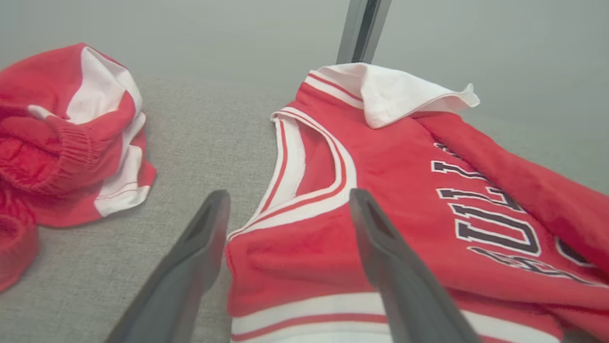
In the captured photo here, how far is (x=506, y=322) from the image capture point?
0.144m

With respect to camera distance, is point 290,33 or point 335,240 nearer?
point 335,240

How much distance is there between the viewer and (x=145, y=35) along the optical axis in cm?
56.2

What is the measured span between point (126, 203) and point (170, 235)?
32 millimetres

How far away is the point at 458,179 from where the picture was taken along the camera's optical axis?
0.753ft

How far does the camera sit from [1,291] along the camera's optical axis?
133 mm

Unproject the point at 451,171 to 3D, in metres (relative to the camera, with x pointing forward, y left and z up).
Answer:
(0.235, -0.114, 0.000)

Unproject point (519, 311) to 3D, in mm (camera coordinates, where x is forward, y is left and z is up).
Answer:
(147, -107, -69)

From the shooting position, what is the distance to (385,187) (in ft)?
0.699

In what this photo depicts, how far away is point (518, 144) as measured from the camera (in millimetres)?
324

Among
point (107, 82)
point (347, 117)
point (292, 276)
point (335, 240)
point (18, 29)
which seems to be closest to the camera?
point (292, 276)

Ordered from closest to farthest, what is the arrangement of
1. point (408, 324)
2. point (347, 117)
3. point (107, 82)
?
point (408, 324) → point (107, 82) → point (347, 117)

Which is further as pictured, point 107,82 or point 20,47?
point 20,47

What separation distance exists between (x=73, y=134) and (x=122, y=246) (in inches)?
2.74

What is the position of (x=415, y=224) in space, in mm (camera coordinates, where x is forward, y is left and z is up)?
(186, -68, -32)

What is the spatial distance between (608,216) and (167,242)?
11.05 inches

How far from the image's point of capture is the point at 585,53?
585 millimetres

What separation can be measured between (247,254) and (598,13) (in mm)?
769

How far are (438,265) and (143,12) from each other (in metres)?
0.626

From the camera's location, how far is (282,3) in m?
0.533

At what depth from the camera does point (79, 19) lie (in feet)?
1.767

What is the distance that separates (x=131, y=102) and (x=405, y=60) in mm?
548

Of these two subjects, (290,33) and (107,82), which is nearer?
(107,82)
